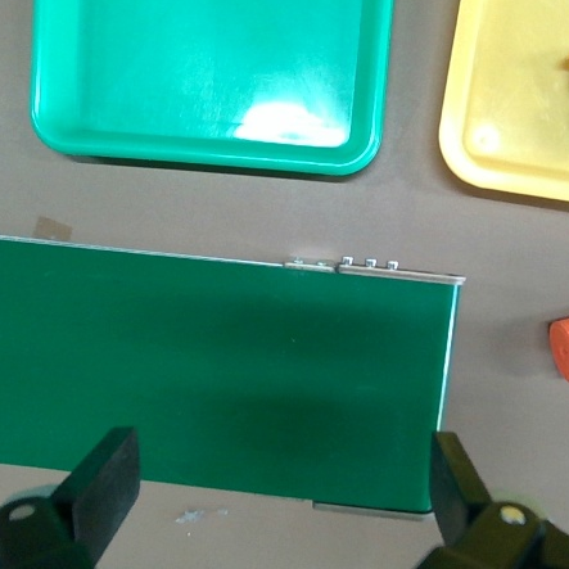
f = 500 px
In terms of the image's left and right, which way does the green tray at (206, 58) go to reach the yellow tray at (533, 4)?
Right.
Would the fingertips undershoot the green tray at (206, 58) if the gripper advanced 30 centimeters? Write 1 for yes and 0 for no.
0
